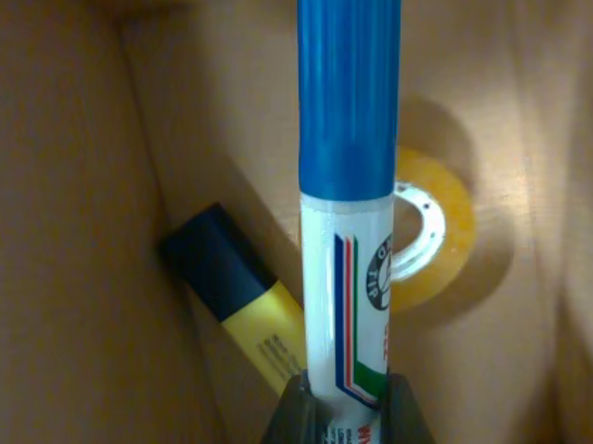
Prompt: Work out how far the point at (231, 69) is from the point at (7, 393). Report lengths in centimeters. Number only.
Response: 11.6

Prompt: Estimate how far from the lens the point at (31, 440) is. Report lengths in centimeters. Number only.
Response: 9.5

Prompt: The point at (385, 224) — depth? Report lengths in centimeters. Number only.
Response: 7.0

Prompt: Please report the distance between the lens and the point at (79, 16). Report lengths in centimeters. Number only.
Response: 14.3

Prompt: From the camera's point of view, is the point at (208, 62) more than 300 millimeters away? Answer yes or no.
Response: no

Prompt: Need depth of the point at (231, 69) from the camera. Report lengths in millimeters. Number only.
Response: 164

